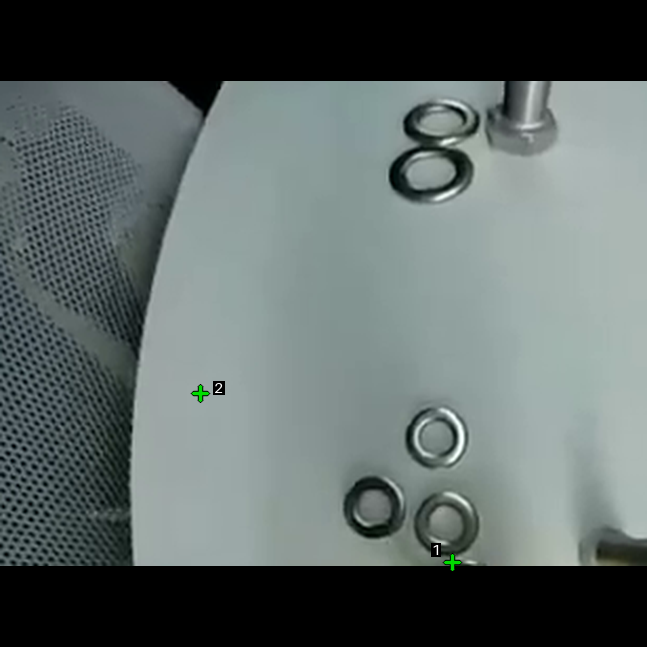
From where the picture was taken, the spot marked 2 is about seventeen centimetres away.
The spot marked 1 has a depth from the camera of eleven centimetres.
